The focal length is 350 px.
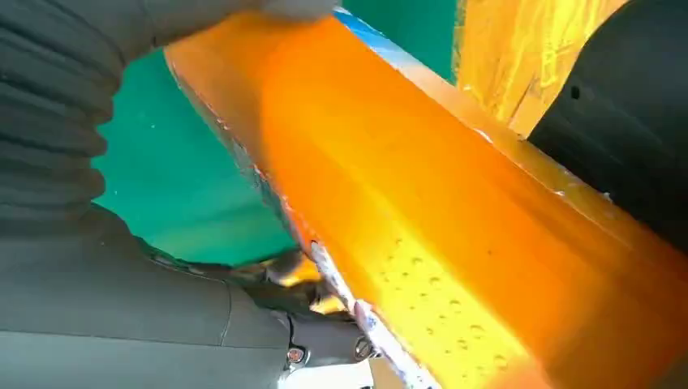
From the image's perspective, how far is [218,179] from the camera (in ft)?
0.873

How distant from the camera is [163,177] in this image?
25.5 cm

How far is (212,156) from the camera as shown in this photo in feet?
0.808

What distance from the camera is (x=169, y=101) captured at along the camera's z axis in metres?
0.208

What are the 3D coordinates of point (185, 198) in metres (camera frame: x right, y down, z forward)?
(-0.125, 0.000, 0.275)

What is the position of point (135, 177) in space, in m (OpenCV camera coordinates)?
(-0.149, -0.015, 0.249)

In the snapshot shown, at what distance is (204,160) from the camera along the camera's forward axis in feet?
0.811

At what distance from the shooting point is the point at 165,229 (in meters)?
0.304

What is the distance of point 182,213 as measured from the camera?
289mm

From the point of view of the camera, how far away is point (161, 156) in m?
0.238

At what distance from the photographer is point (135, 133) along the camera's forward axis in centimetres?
22.0

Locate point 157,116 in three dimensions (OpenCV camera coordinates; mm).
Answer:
(-114, -50, 213)

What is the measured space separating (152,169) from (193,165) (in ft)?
0.093
